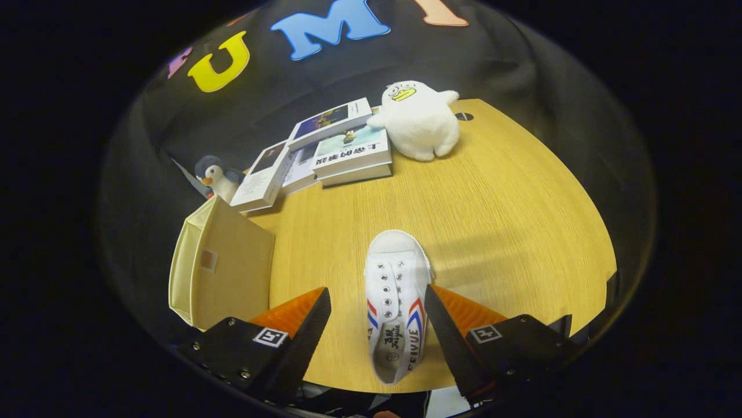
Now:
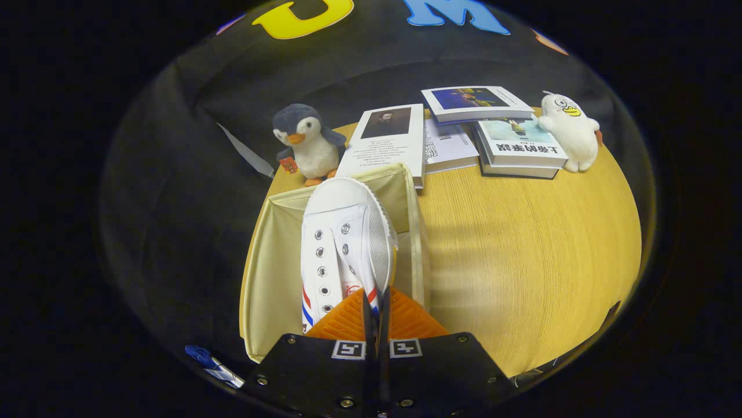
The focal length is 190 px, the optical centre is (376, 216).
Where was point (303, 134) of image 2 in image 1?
[210, 178]
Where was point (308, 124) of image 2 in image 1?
[212, 171]
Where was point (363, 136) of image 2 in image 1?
[252, 172]
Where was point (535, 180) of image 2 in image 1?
[370, 181]
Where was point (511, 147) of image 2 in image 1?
[327, 159]
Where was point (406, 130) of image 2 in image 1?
[273, 163]
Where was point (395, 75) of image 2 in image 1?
[290, 111]
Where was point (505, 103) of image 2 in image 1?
[347, 116]
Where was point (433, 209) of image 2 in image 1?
[281, 222]
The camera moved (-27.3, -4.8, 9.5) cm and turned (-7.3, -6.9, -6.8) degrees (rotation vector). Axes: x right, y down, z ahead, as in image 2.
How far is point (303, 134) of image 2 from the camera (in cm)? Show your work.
Same point in image 1: (210, 178)
Lens distortion: too large to triangulate
Depth ≈ 32.9 cm
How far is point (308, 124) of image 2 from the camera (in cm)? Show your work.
Same point in image 1: (212, 171)
Lens distortion: too large to triangulate
Depth ≈ 31.9 cm
